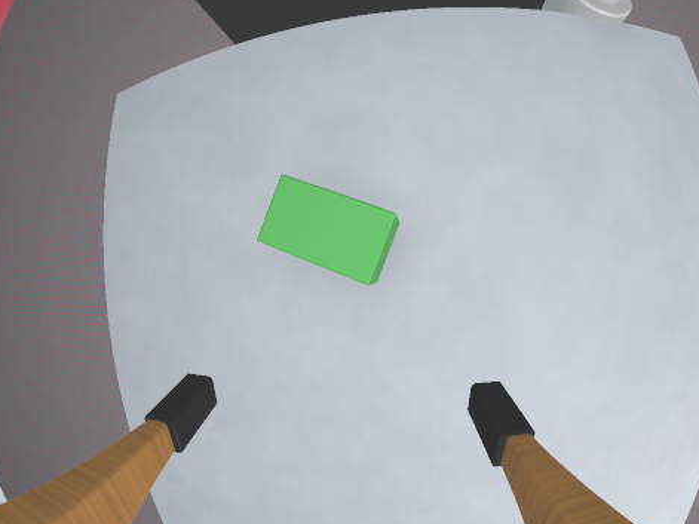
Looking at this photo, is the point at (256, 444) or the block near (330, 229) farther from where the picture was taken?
point at (256, 444)
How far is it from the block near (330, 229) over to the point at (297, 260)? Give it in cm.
6.9
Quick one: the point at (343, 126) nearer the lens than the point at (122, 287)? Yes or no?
Yes.
